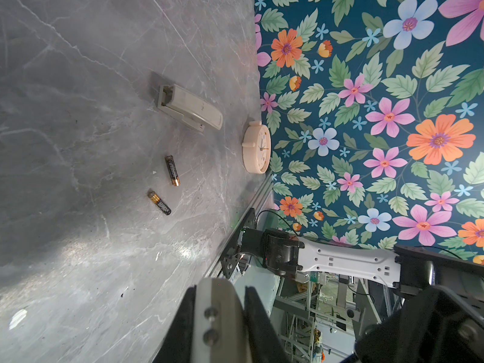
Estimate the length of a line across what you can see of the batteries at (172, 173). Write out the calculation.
Real size: about 4.6 cm
Edge pixels: (168, 155), (176, 186)
Size in the image = sqrt((176 - 168)^2 + (186 - 155)^2) = 32 px
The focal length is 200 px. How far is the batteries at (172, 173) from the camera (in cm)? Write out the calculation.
Distance from the camera = focal length * real size / size in the image = 200 * 4.6 / 32 = 28.7 cm
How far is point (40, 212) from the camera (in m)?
0.172
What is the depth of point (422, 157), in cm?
53.4
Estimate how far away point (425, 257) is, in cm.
39.5
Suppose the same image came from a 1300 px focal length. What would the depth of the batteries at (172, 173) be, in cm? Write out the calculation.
Distance from the camera = focal length * real size / size in the image = 1300 * 4.6 / 32 = 186.9 cm
